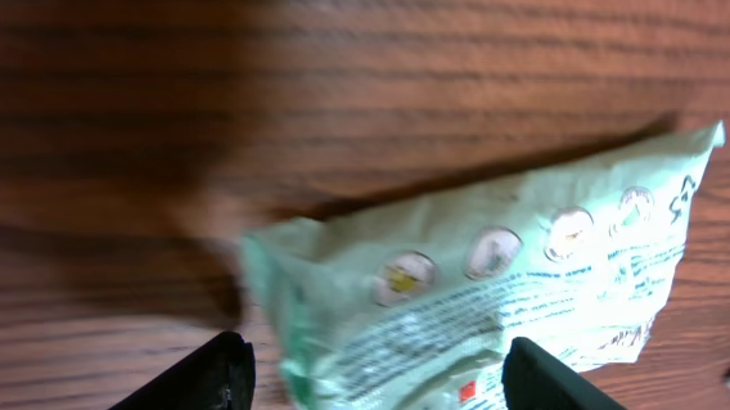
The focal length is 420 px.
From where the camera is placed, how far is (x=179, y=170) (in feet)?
0.268

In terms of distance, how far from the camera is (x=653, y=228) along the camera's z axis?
95 millimetres

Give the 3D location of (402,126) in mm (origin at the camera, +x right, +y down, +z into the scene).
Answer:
(8, -17, 92)

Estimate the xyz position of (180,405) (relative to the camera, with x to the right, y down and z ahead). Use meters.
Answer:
(-0.030, 0.032, 0.067)

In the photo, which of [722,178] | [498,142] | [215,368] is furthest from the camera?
[722,178]

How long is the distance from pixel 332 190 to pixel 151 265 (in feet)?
0.135

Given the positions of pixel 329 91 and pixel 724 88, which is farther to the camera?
pixel 724 88

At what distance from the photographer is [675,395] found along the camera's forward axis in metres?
0.198

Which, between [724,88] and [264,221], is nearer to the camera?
[264,221]

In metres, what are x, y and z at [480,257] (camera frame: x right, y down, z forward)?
(0.023, 0.011, 0.083)

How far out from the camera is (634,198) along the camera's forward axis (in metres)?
0.090

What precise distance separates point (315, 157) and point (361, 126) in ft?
0.039

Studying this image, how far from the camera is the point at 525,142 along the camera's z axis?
0.104 m

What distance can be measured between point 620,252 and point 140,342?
112mm

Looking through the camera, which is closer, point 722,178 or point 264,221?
point 264,221

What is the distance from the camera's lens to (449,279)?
83 mm

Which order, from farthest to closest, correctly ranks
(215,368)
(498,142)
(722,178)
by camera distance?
1. (722,178)
2. (498,142)
3. (215,368)

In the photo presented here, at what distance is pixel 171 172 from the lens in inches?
3.21

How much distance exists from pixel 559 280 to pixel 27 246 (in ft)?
0.355

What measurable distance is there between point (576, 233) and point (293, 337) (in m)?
0.062

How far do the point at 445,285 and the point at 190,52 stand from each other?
0.064 m

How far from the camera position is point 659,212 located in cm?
9.4

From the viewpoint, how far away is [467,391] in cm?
9.8
